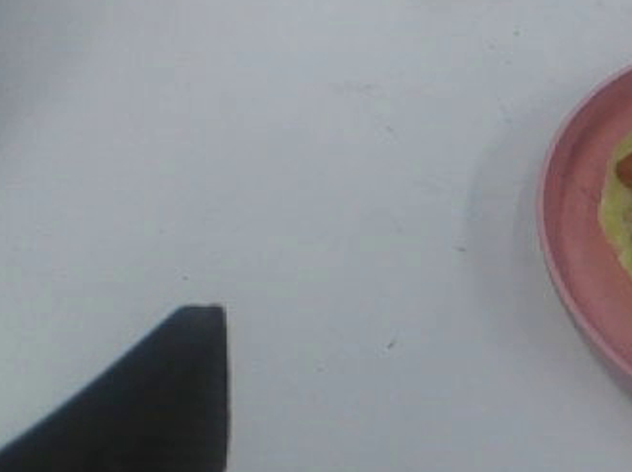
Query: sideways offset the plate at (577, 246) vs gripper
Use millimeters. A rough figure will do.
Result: right by 60
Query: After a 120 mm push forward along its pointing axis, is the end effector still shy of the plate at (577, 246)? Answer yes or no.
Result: Yes.
